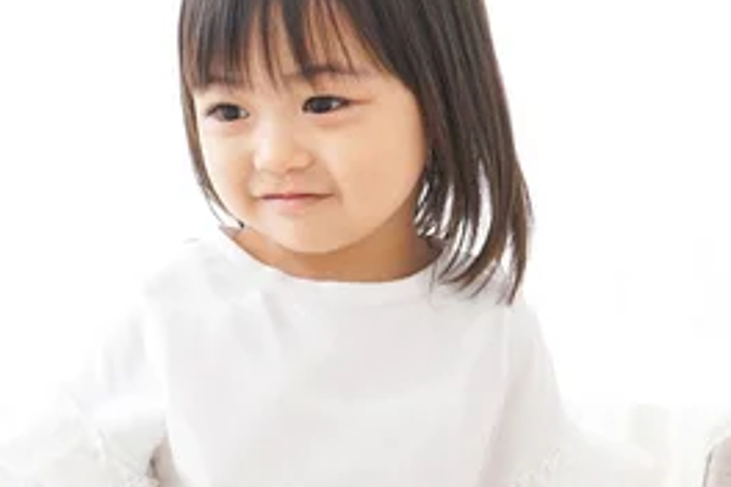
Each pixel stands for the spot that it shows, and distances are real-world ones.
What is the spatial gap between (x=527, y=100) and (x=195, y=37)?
185cm

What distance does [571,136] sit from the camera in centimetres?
307

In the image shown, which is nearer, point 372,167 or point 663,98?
point 372,167

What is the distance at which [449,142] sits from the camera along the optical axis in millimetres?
1306

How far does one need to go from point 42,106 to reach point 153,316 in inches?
74.6

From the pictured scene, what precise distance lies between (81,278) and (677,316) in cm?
94

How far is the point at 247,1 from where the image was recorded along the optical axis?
1.21 metres

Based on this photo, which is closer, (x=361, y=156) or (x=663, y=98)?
(x=361, y=156)

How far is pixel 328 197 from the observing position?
49.1 inches

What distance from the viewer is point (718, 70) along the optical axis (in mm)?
3039

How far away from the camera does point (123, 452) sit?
1238 millimetres

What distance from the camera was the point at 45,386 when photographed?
1259mm

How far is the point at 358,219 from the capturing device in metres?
1.26

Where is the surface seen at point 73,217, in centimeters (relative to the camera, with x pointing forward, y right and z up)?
(313, -47, 4)

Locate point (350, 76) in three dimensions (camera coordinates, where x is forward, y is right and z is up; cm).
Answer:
(123, -1, 10)

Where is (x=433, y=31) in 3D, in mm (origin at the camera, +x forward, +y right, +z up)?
(1260, 43, 135)

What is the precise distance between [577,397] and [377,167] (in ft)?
6.34

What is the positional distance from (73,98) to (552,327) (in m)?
0.84

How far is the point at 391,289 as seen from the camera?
131 cm

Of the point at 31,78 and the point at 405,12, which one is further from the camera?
the point at 31,78

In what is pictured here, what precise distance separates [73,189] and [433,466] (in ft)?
6.27
